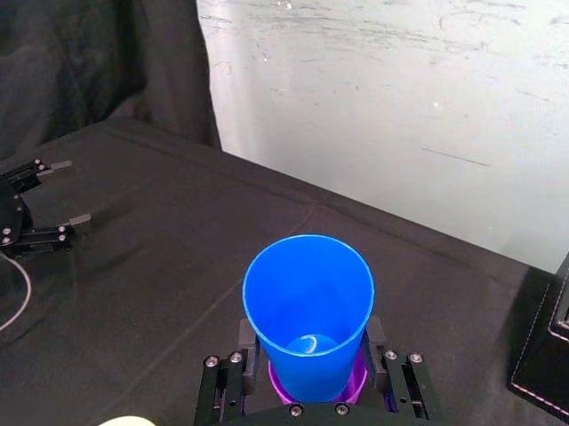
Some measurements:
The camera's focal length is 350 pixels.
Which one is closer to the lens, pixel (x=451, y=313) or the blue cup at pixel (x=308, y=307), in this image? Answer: blue cup at pixel (x=308, y=307)
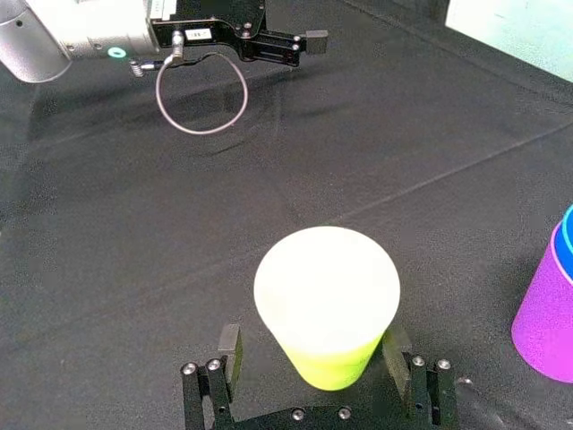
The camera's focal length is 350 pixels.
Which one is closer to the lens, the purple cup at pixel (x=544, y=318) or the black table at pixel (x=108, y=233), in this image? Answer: purple cup
